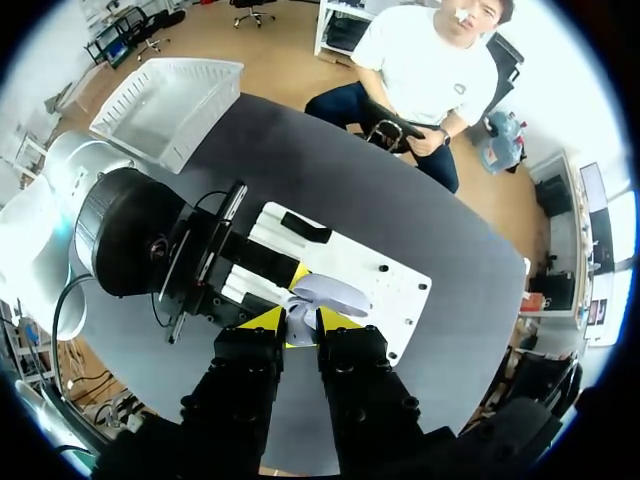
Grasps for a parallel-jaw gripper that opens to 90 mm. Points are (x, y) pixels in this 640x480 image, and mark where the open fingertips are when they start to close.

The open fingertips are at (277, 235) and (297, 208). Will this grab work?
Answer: Yes

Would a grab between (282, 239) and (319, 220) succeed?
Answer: Yes

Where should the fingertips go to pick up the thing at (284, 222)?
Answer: [[298, 244], [311, 218]]

